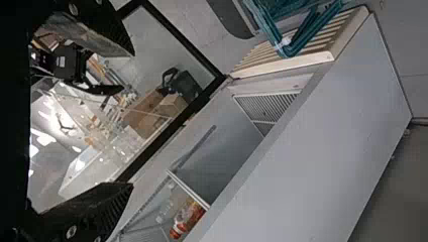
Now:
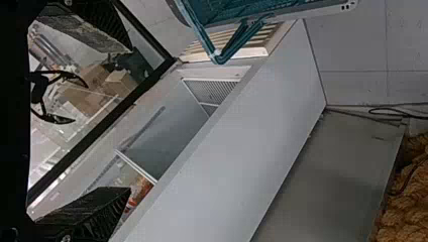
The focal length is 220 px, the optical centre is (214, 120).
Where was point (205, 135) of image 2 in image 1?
[264, 153]
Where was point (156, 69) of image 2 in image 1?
[206, 88]
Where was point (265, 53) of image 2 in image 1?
[331, 58]
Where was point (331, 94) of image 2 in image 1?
[417, 104]
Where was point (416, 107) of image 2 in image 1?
out of view
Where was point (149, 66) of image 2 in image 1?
[199, 87]
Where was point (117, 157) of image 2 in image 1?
[168, 178]
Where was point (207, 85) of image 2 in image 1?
[260, 100]
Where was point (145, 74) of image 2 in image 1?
[196, 94]
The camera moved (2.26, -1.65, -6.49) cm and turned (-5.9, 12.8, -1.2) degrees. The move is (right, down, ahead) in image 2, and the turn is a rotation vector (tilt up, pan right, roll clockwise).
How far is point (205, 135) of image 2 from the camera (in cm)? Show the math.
In image 1: (264, 153)
Lens distortion: small
Corrected for the turn = (264, 153) rotated by (5.9, -12.8, 1.2) degrees = (213, 130)
Shift in x = 213 - 205 = 8 px, too small to triangulate
Estimated depth: about 57.3 cm
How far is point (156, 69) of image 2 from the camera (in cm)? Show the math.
In image 1: (206, 88)
Lens distortion: small
Corrected for the turn = (206, 88) rotated by (5.9, -12.8, 1.2) degrees = (156, 62)
Shift in y = 62 - 69 = -7 px, too small to triangulate
Estimated depth: about 102.0 cm
